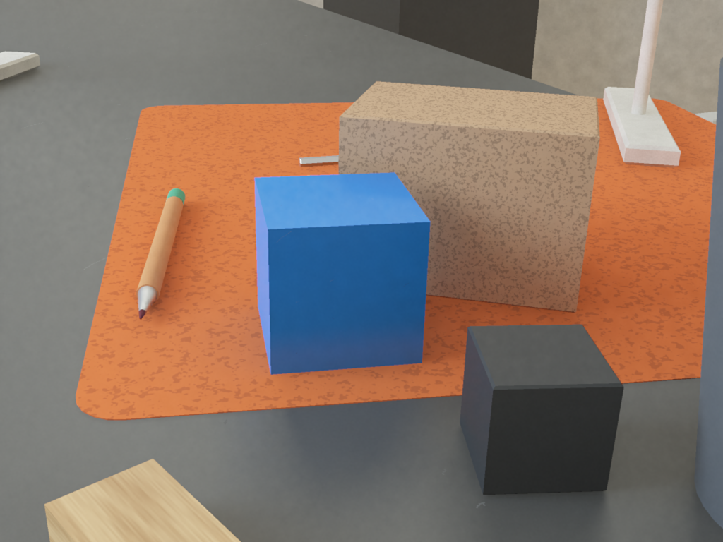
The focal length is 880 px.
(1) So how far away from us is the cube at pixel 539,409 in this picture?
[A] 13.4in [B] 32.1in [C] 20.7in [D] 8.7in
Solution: D
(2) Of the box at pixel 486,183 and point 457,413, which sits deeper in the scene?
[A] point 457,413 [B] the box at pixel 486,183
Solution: B
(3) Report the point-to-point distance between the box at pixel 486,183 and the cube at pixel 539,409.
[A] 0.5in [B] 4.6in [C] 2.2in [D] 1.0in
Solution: B
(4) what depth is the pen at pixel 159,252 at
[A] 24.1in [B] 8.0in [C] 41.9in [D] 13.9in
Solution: D
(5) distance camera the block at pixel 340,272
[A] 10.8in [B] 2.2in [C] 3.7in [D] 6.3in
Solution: A
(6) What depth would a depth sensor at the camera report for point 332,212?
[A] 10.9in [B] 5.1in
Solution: A
